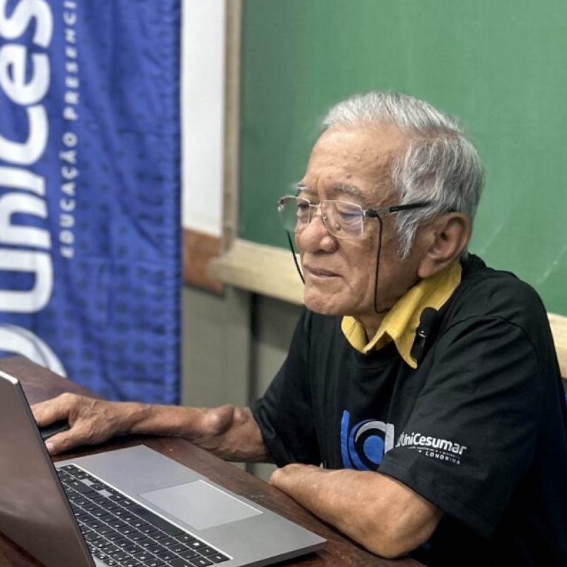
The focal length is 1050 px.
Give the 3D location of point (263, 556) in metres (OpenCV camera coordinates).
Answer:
(-0.02, 0.28, 1.05)

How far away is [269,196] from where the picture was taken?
2.66 meters

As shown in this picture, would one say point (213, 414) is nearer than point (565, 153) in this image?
Yes

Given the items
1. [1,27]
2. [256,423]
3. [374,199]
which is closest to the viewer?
[374,199]

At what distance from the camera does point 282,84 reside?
2.58 metres

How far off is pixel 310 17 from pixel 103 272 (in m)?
0.79

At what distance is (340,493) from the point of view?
118 cm

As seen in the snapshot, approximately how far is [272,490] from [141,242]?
137 centimetres

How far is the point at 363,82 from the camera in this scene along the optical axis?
2.36 meters

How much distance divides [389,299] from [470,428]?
266mm

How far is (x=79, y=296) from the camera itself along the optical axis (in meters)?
2.60

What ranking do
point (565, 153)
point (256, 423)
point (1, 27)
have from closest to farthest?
point (256, 423)
point (565, 153)
point (1, 27)

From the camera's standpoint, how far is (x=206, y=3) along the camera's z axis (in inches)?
107

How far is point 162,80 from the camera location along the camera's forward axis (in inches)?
97.2

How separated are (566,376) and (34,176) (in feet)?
4.40

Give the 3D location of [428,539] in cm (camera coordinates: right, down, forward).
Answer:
(17, 29, 119)

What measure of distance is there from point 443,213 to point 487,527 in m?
0.42

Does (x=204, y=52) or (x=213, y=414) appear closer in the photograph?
(x=213, y=414)

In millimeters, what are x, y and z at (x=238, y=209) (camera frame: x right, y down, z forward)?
(-118, -193, 2761)

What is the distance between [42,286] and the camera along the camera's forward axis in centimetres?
258

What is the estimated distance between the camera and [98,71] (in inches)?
98.3

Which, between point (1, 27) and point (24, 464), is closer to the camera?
point (24, 464)

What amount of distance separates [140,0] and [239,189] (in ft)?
1.82
